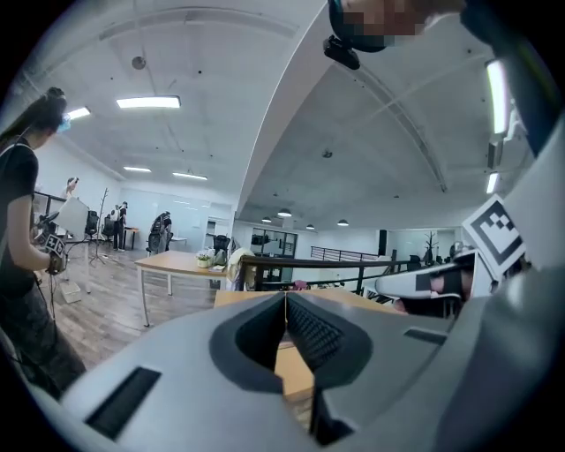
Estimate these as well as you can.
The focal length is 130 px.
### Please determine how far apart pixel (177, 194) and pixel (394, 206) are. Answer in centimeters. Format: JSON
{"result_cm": 860.0}

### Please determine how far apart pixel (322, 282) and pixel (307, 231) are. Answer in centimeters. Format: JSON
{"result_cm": 602.6}

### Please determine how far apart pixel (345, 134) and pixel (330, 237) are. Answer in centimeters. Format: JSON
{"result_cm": 559.3}

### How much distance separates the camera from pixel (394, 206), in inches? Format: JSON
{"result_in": 174.9}

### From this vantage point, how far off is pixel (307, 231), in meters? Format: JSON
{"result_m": 7.319}

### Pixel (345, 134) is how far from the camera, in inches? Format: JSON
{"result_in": 91.9}

